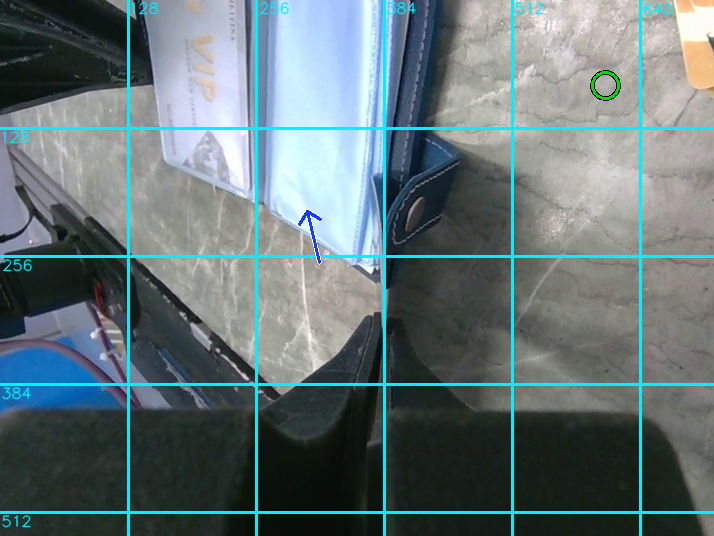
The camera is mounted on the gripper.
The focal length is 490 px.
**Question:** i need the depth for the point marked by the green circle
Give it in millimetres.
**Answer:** From the viewpoint of this photo, the point marked by the green circle is 110 millimetres away.

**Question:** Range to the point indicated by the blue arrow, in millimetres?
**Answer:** Measured from the camera, the point indicated by the blue arrow is 200 millimetres away.

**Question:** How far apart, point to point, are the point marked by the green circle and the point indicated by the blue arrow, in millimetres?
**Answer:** The estimated distance from the point indicated by the blue arrow to the point marked by the green circle is 122 millimetres.

